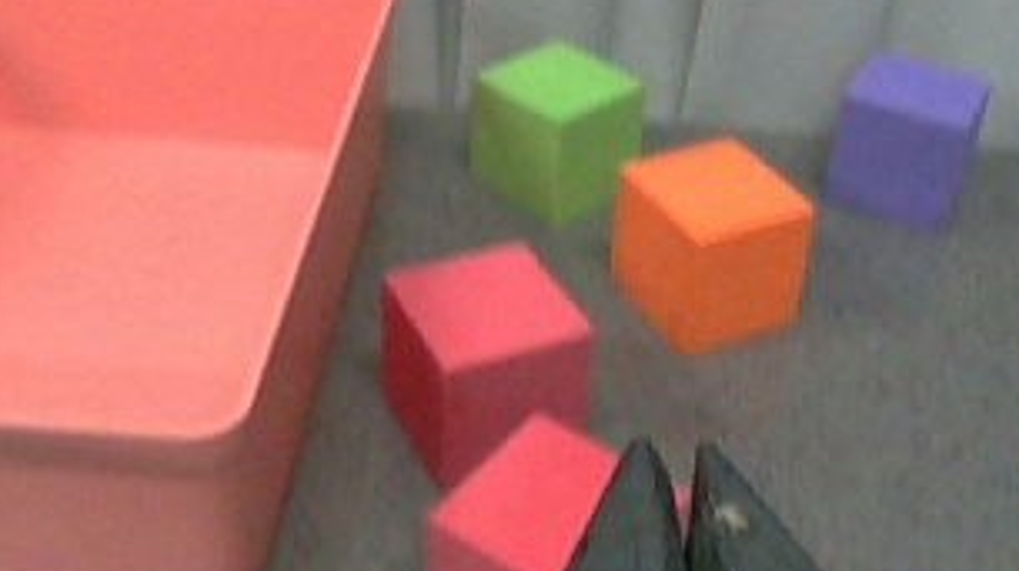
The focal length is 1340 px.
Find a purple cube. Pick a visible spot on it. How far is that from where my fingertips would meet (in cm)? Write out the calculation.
Where the fingertips would meet: at (667, 455), depth ≈ 10.2 cm
Purple cube: at (910, 111), depth ≈ 63.3 cm
Ahead = object depth - fingertip depth = 63.3 - 10.2 = 53.1 cm
Right of the fingertips ≈ 16.9 cm
Down from the fingertips ≈ -6.7 cm
Straight-line distance = √(ahead² + right² + down²) = √(53.1² + 16.9² + (-6.7)²) = 56.1 cm
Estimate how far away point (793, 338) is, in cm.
57.6
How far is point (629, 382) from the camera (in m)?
0.546
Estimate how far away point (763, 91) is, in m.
0.719
